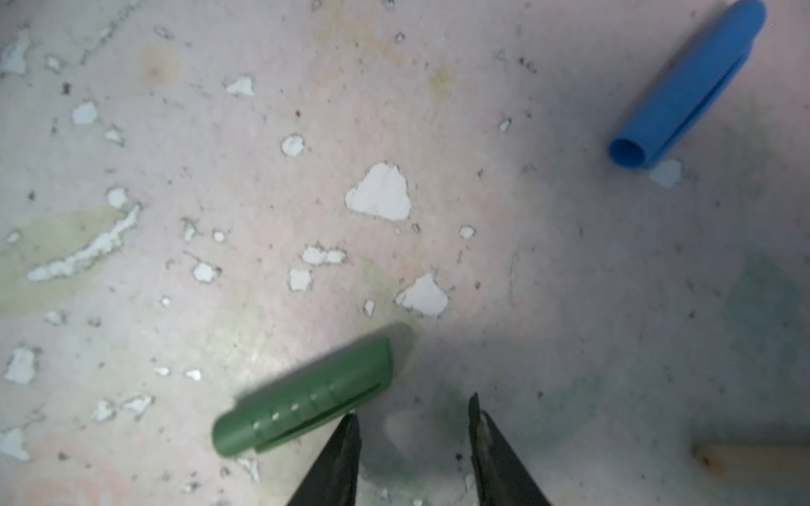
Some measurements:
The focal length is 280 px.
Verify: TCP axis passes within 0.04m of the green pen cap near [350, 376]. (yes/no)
Yes.
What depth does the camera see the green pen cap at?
0.090m from the camera.
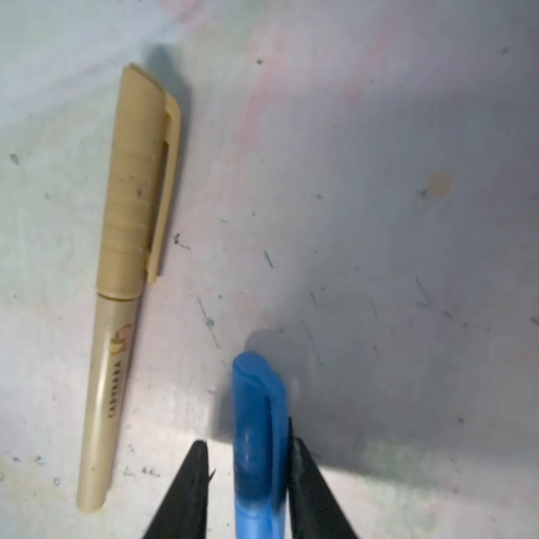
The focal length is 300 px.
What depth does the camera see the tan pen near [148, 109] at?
0.080m from the camera.
